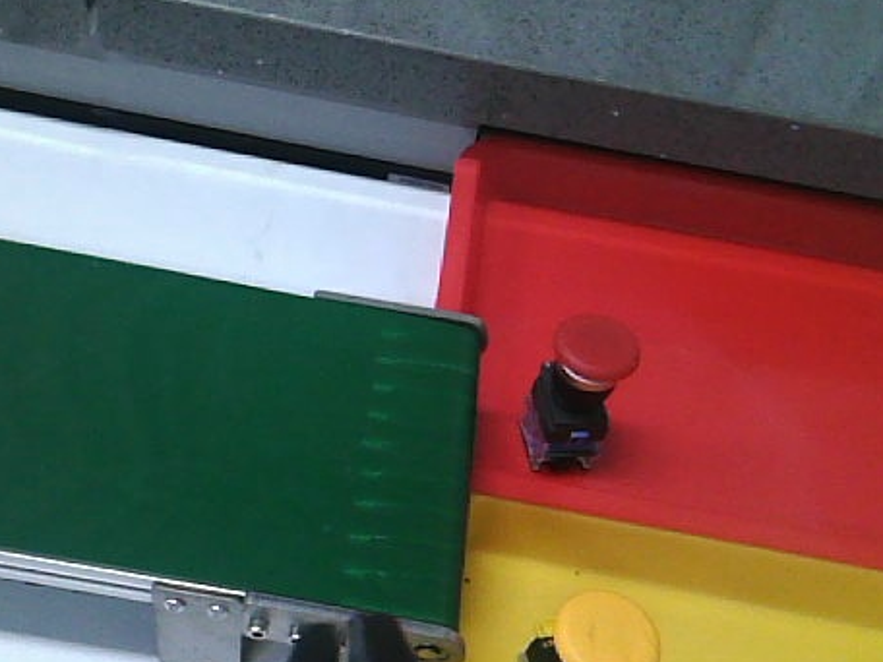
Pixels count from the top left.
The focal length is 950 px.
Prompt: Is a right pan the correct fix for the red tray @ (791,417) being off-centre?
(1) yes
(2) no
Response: (1)

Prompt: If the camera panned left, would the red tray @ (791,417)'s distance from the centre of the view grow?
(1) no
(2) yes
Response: (2)

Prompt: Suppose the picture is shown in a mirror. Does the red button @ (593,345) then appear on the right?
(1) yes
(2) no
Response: (2)

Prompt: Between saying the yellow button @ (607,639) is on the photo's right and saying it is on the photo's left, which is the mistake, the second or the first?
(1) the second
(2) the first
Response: (1)

